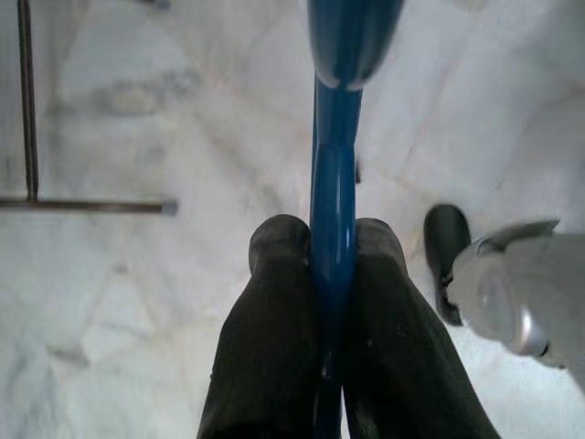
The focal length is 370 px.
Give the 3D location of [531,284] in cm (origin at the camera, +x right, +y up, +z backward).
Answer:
(15.6, -4.0, -24.1)

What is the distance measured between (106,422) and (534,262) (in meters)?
0.90

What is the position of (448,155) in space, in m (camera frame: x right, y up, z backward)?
(0.245, 0.108, -0.582)

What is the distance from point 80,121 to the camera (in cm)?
77.8

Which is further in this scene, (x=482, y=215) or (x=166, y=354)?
(x=166, y=354)

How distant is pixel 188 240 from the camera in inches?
27.69

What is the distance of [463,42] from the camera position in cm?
56.8

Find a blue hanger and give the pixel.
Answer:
(335, 155)

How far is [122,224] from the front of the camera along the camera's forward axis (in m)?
0.76

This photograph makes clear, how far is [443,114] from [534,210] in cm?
20.2

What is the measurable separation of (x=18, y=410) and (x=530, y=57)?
4.156 ft

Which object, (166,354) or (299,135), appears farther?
(166,354)

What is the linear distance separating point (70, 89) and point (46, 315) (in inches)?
20.17

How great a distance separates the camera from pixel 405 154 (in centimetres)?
59.6

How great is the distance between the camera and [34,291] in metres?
0.84

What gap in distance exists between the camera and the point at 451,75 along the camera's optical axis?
57.4cm

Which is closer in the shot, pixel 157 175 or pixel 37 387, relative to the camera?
pixel 157 175

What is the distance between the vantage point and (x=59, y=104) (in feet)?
2.63
